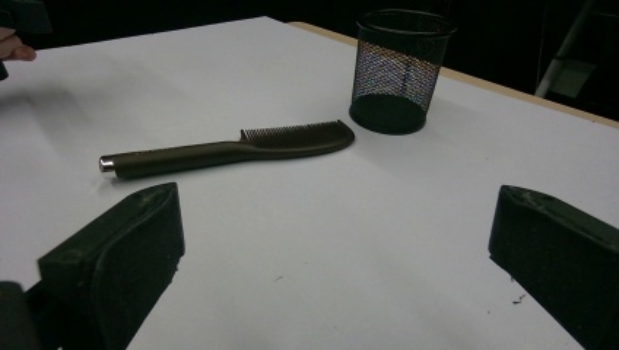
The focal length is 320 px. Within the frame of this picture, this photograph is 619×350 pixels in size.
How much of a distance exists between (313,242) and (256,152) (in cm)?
10.2

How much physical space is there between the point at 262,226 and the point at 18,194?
0.189 m

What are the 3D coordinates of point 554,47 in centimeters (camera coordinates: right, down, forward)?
(116.4, -60.4, 149.5)

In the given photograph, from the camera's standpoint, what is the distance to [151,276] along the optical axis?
0.070 m

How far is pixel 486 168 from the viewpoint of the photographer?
28.1 cm

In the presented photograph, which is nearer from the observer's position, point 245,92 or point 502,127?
point 502,127

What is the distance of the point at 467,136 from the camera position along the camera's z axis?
1.056 ft

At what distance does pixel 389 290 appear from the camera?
18.5cm

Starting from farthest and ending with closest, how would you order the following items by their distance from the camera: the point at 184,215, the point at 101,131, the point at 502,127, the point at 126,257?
the point at 502,127 → the point at 101,131 → the point at 184,215 → the point at 126,257

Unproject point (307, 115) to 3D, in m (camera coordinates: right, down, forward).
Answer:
(-0.002, -0.064, 0.346)

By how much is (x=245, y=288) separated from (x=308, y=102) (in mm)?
243

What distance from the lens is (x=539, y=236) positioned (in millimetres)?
74

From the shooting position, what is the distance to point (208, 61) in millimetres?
462

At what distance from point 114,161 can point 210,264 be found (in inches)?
4.66

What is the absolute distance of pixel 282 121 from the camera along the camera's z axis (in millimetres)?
335

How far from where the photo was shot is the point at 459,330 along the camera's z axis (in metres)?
0.169

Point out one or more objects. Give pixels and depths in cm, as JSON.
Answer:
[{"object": "thick handle", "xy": [181, 155], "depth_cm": 25.4}]

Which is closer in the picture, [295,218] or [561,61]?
[295,218]
